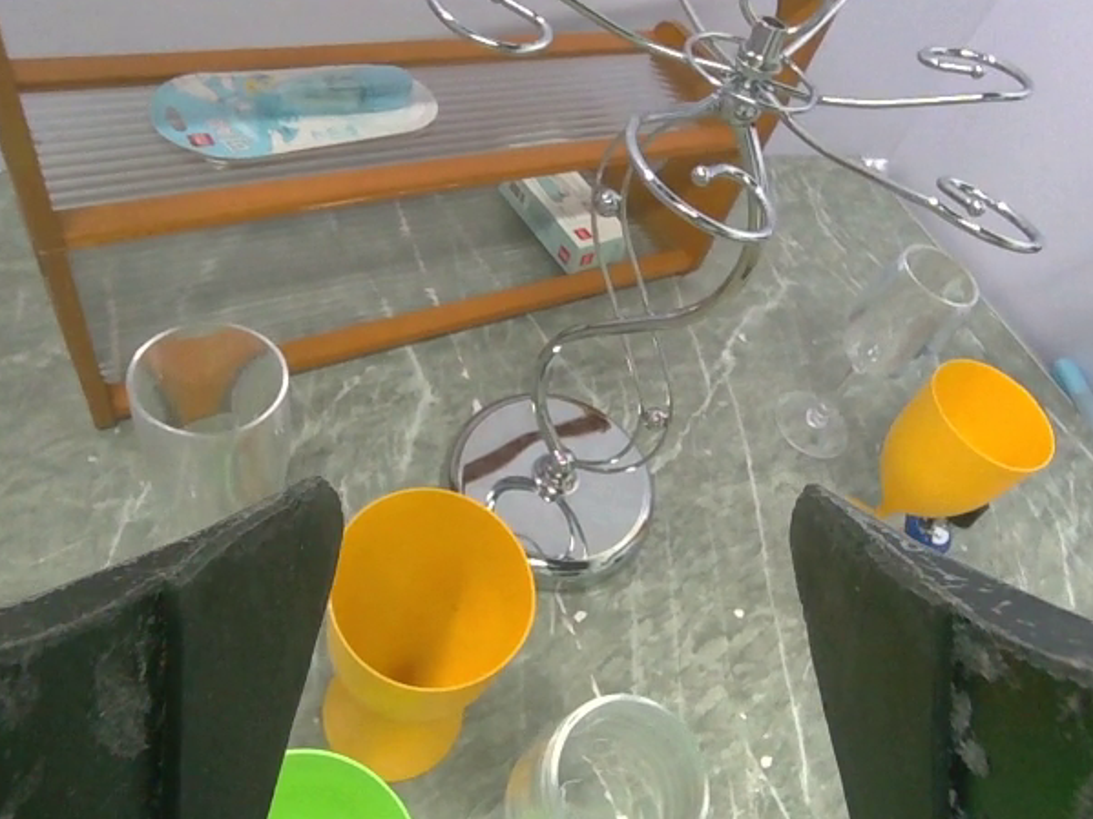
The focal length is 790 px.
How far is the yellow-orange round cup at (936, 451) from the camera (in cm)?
49.3
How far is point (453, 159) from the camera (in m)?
0.484
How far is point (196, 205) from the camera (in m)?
0.400
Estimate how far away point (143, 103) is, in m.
0.436
